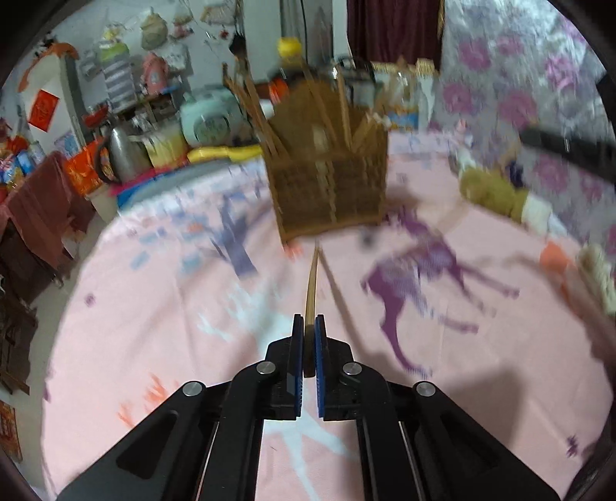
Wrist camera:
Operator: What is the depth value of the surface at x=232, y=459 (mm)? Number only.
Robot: 40
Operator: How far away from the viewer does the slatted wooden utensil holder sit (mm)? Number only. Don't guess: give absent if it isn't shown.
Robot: 269
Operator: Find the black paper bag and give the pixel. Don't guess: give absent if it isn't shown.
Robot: absent
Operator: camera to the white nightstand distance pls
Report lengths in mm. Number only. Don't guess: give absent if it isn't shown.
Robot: absent
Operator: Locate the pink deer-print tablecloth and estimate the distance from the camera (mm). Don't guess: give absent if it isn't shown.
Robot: x=154, y=327, 214 millimetres
